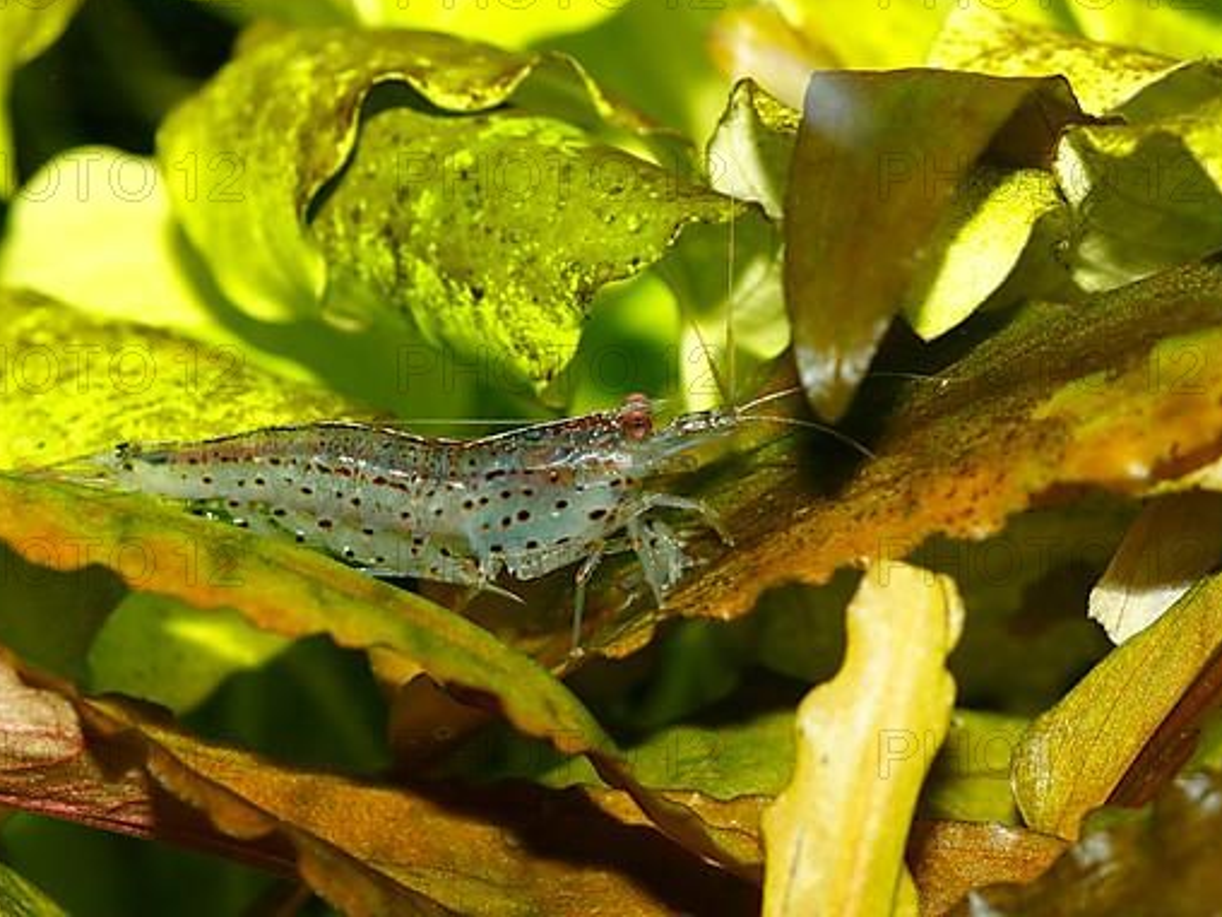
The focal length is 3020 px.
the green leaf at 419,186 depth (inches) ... 8
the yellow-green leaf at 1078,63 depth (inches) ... 8
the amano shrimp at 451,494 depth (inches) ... 9
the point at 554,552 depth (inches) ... 9
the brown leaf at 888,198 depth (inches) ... 7
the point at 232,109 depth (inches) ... 9
